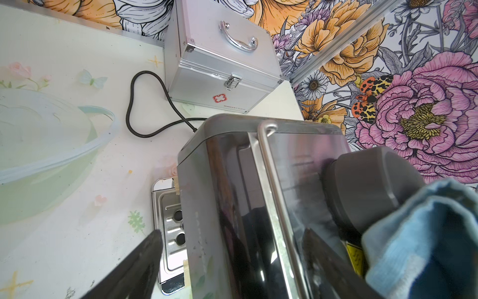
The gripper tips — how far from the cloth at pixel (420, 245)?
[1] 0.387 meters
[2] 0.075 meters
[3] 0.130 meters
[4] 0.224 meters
3
